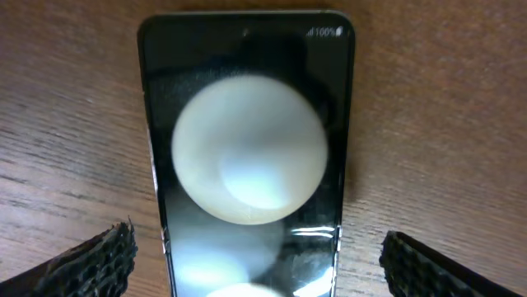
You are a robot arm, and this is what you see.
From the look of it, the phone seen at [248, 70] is 9 cm from the camera.
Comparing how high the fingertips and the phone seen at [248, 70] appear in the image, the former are lower.
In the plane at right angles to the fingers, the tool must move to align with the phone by 0 cm to the left and 6 cm up.
